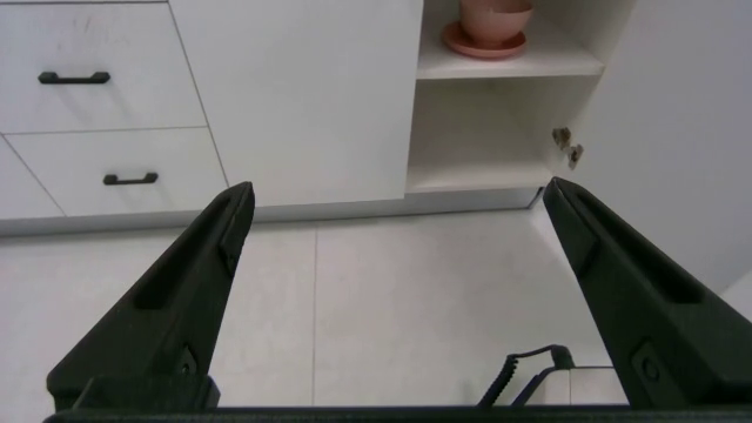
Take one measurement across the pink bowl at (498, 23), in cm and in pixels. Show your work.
True size ≈ 12.1 cm
Edge pixels: (461, 23), (525, 23)
Apparent size = 525 - 461 = 64 px
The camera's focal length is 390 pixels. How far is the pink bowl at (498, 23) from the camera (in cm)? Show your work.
Depth = focal length * true size / apparent size = 390 * 12.1 / 64 = 73.7 cm
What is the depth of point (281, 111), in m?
0.707
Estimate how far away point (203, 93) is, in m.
0.668
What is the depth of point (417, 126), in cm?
103.3
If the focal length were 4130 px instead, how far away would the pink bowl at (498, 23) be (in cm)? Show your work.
Depth = focal length * true size / apparent size = 4130 * 12.1 / 64 = 780.8 cm
